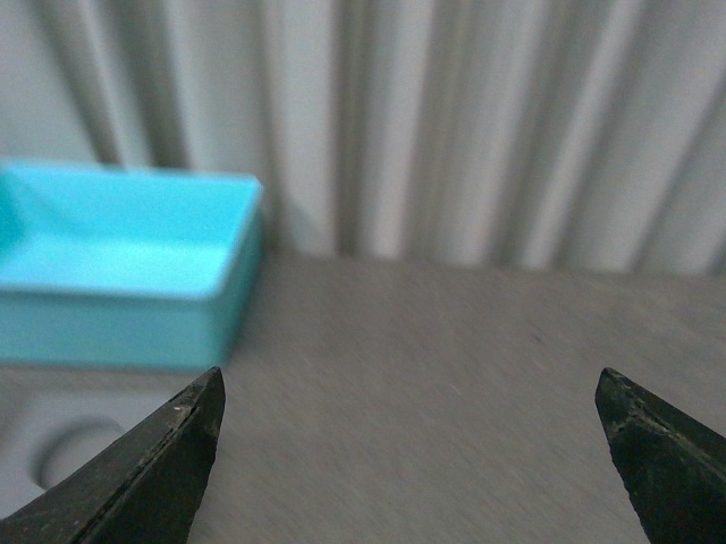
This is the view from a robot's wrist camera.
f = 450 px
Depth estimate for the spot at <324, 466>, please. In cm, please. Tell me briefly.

It's about 36.7 centimetres away.

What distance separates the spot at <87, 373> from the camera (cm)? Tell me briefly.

That's 42.6 centimetres.

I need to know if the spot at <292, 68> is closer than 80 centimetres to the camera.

Yes.

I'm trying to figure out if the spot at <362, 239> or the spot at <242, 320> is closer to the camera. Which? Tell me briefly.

That would be the spot at <242, 320>.

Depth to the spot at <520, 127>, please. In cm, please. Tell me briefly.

Looks like 54.4 centimetres.

